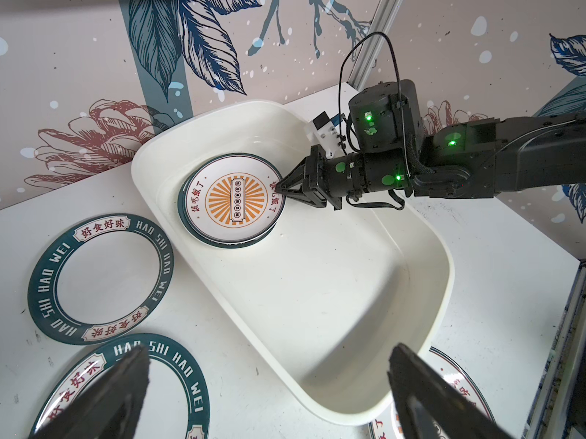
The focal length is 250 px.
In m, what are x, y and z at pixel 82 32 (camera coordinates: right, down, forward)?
(-0.284, -0.238, 0.301)

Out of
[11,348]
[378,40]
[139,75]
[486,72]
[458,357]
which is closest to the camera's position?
[11,348]

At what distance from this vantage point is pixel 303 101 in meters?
0.69

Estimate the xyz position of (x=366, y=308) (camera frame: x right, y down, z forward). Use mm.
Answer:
(115, 132, 414)

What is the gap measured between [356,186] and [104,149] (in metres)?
0.44

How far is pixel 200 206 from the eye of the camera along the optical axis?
0.41 m

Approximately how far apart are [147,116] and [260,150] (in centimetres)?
22.8

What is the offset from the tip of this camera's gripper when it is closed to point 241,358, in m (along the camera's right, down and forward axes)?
(-0.061, 0.127, 0.239)

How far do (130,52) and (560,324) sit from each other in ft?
2.79

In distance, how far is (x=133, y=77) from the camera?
0.38 metres

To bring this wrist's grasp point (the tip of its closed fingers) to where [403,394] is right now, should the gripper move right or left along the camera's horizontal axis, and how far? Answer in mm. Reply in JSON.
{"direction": "right", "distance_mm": 48}

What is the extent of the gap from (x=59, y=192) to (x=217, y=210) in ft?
0.88

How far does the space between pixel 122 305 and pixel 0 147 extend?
0.28 meters

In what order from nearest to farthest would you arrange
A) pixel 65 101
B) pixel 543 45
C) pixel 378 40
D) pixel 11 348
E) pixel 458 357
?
pixel 11 348 < pixel 65 101 < pixel 458 357 < pixel 543 45 < pixel 378 40

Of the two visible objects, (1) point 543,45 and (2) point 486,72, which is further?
(2) point 486,72

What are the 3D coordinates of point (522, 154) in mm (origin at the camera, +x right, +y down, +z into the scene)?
(209, -56, 250)

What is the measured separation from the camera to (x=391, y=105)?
0.28 metres

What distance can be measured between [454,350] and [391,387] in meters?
0.41

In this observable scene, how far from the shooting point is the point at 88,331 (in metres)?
0.29

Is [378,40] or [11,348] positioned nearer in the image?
[11,348]

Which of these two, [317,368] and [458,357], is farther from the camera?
[458,357]

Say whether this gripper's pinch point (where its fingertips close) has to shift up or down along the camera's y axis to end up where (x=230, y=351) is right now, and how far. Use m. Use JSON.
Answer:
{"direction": "down", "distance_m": 0.119}

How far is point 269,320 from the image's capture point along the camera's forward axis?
1.196ft

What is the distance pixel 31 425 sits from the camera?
0.24 meters

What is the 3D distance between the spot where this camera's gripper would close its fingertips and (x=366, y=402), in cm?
24.5

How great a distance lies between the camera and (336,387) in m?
0.33

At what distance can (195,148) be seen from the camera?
17.55 inches
